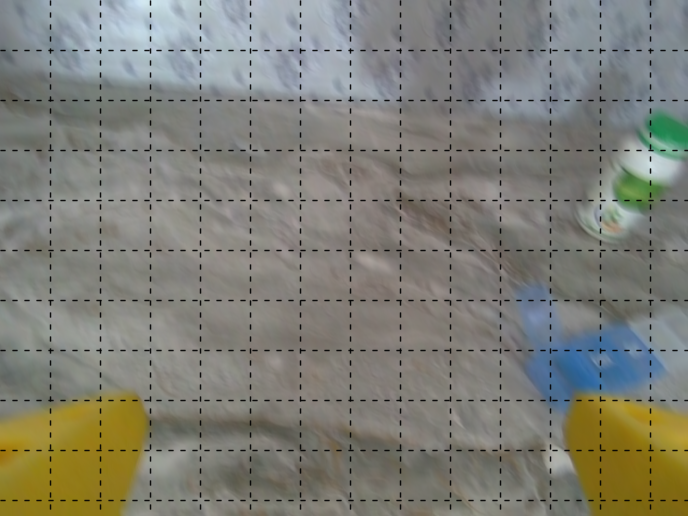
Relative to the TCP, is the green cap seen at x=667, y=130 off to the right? Yes.
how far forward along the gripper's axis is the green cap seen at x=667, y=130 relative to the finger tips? The green cap seen at x=667, y=130 lies ahead of the gripper tips, along the gripper axis, by 28.1 cm.
